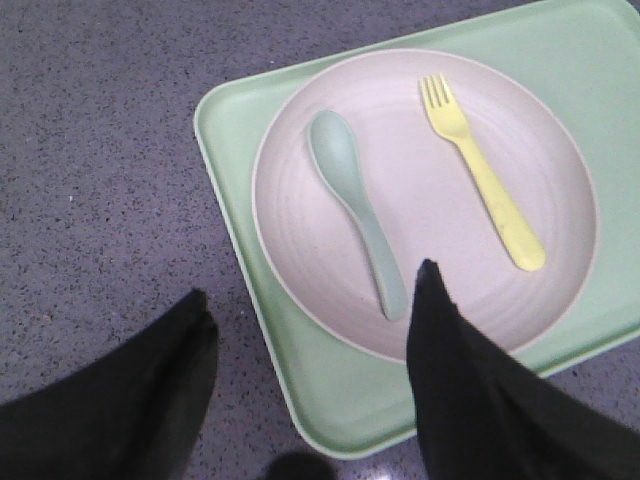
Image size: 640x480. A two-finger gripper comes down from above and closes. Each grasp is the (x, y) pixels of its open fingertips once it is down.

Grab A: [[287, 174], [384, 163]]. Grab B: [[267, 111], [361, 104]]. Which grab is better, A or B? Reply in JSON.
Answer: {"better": "A", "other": "off_balance"}

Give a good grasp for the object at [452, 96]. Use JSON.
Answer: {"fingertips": [[309, 188], [374, 172]]}

